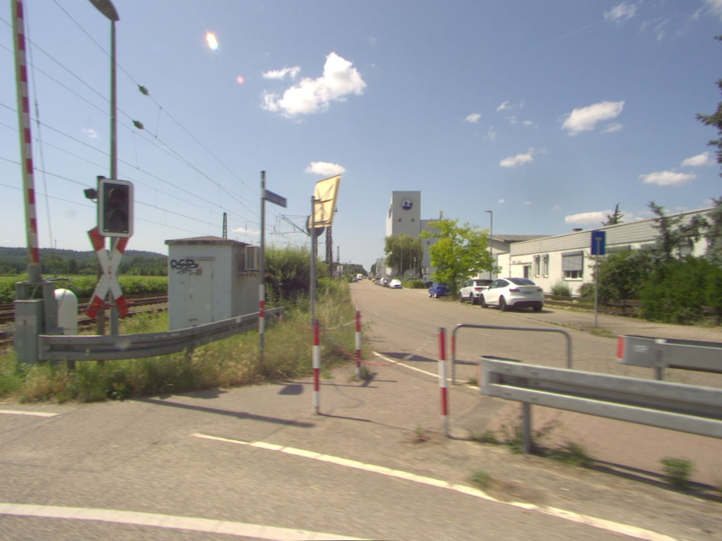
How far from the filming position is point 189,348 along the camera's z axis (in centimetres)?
637

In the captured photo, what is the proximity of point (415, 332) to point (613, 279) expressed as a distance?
10990 mm

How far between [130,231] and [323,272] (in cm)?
1779

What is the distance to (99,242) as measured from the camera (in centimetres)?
606

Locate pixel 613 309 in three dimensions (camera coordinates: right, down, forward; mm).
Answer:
(10581, 1578, 19022)

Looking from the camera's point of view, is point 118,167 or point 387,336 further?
point 387,336

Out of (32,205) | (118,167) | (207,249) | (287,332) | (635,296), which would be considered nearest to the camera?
(32,205)

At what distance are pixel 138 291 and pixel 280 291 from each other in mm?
30275

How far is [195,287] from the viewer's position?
36.2 feet

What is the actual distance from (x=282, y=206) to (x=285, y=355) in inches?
88.0

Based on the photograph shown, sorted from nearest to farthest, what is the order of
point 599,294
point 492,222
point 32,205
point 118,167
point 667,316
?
point 32,205, point 118,167, point 667,316, point 599,294, point 492,222

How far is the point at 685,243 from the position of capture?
17.7 m

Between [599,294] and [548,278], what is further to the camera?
[548,278]

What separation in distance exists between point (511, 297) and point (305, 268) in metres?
10.8

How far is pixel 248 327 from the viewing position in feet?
28.3

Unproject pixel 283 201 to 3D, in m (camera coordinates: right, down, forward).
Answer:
(-1.26, -1.07, 7.09)

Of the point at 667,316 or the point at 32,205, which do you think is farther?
the point at 667,316

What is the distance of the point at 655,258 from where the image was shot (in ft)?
53.7

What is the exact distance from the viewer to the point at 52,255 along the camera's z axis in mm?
6357

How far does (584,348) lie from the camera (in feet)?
33.5

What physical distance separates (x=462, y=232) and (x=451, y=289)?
4.21 meters

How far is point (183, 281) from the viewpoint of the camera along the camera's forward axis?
1104 centimetres

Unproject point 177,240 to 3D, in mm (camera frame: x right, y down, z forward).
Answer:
(-4636, -712, 11006)
